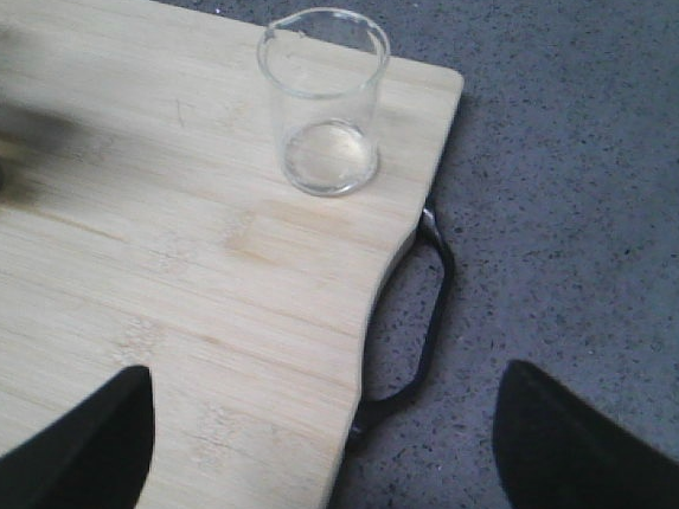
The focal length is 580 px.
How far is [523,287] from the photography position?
0.812 ft

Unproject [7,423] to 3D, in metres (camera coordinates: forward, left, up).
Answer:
(0.196, 0.111, -0.057)

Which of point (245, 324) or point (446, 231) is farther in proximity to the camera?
point (446, 231)

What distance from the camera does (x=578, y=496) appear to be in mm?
86

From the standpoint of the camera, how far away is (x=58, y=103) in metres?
0.278

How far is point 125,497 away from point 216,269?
0.445 ft

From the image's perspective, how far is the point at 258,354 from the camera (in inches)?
8.28

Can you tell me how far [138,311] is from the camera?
21.9 cm

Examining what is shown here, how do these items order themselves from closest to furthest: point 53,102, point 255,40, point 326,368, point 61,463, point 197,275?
point 61,463
point 326,368
point 197,275
point 53,102
point 255,40

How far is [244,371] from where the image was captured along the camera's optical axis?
0.679 ft

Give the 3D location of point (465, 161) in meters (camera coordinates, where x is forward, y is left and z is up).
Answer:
(0.285, -0.062, 0.046)

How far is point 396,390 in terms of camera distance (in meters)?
0.222

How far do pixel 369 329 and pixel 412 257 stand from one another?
4.0cm

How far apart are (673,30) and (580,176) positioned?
13.9cm

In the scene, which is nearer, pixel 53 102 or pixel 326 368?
pixel 326 368

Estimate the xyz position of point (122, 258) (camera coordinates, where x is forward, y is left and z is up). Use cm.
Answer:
(23.2, 8.7, -0.2)

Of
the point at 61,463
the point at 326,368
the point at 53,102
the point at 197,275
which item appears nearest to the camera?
the point at 61,463

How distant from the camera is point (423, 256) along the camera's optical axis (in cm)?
25.4

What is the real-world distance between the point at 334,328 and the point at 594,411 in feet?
0.420

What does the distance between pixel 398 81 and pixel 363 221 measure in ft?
0.293

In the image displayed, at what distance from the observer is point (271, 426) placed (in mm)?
196

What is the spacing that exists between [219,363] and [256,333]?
17mm
